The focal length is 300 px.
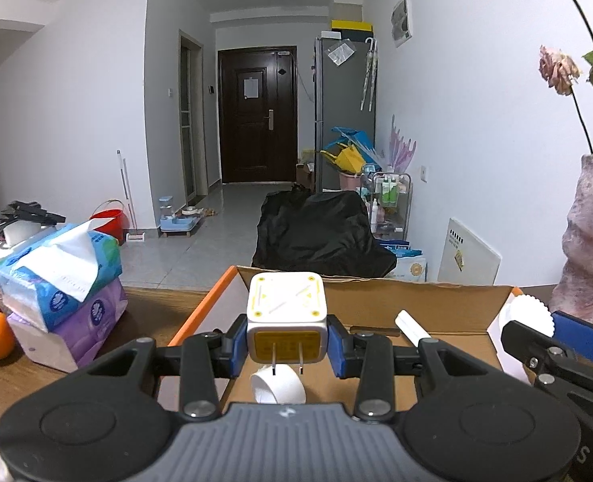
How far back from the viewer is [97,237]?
0.930 ft

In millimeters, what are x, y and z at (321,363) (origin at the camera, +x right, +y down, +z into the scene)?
(25, 122, 283)

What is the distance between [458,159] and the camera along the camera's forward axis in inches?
45.49

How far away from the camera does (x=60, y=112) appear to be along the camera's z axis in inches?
78.34

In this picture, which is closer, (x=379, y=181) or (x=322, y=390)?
(x=322, y=390)

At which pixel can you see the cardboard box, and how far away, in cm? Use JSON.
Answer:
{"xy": [430, 301], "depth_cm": 30.0}

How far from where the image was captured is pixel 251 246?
2330 mm

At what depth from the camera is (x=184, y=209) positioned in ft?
9.352

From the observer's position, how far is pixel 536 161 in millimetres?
654

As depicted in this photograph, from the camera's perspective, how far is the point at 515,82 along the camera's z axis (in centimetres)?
67.7

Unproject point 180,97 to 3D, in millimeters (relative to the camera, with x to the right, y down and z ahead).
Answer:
(-1257, -1583, 2850)

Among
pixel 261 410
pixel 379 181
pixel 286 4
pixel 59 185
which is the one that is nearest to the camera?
pixel 261 410

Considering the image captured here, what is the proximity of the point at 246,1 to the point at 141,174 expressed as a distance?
2.856m

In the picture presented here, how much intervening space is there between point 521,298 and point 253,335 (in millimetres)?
156

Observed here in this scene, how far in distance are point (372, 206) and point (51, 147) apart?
297.2cm

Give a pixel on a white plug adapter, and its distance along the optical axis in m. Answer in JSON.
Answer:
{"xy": [287, 315], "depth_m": 0.133}

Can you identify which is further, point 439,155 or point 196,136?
point 196,136

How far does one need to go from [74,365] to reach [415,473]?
12.77 inches

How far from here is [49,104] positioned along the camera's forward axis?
194.3 centimetres
